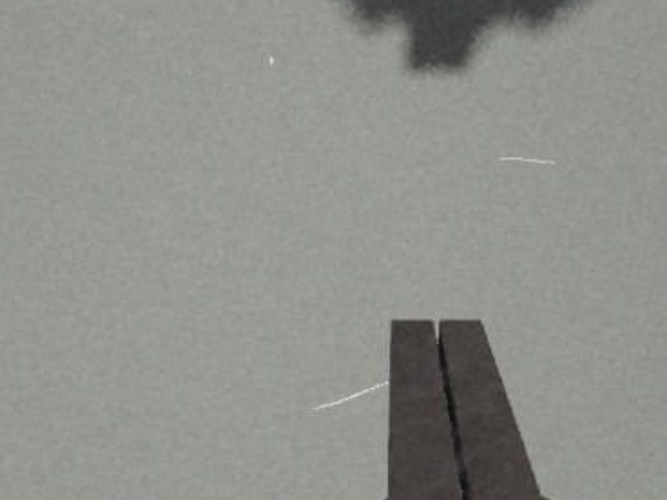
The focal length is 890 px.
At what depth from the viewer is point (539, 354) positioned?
286 millimetres

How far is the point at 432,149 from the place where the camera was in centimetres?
25.3

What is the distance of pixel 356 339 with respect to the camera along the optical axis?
0.934 ft

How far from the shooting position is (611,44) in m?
0.238

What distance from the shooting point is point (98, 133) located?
25.3 centimetres

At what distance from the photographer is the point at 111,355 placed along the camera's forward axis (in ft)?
0.948

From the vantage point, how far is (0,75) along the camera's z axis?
245 millimetres

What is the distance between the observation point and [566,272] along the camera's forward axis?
10.71 inches

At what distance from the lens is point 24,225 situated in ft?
0.876
